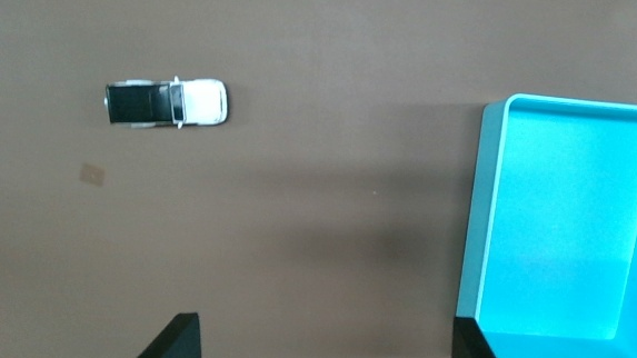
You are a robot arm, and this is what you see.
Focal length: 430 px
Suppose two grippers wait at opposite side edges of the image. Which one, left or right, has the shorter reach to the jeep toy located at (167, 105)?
left

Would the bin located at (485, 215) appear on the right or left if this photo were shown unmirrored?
right

